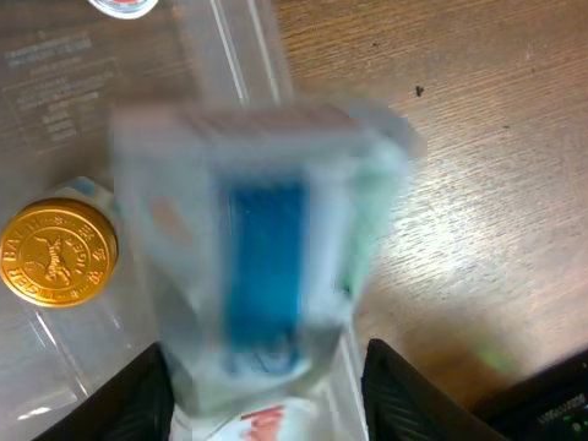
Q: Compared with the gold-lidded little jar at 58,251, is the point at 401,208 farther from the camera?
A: yes
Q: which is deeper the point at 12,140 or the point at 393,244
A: the point at 393,244
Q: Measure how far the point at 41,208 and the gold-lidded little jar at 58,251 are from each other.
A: 0.6 in
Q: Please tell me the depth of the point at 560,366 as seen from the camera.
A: 13.0 in
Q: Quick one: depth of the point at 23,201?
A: 7.0 in
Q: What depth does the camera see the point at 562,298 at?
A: 12.2 in
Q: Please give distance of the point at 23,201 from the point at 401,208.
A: 7.9 in
